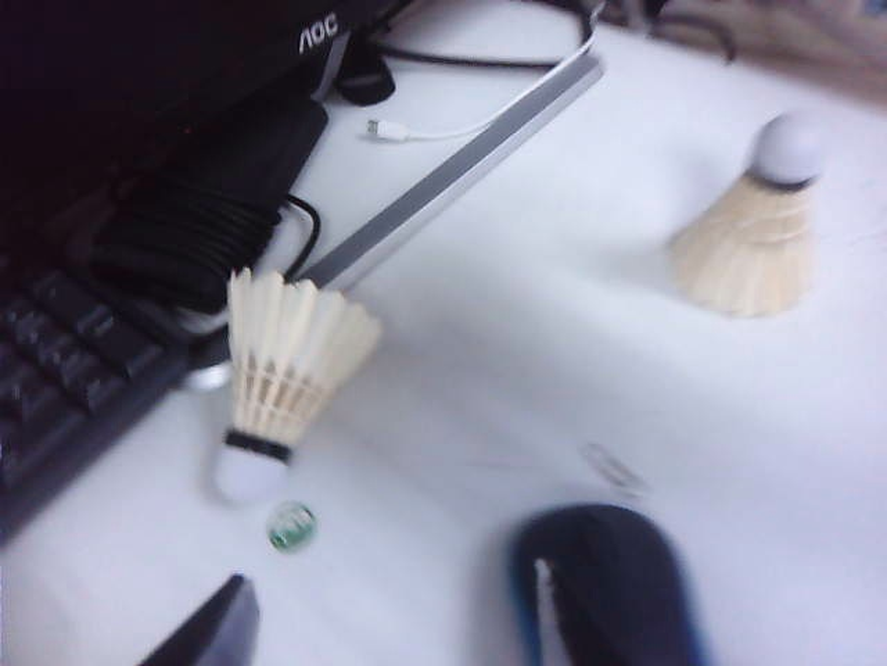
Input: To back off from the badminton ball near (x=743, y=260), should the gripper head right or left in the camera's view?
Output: left
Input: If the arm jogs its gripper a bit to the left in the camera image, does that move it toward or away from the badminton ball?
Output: away from
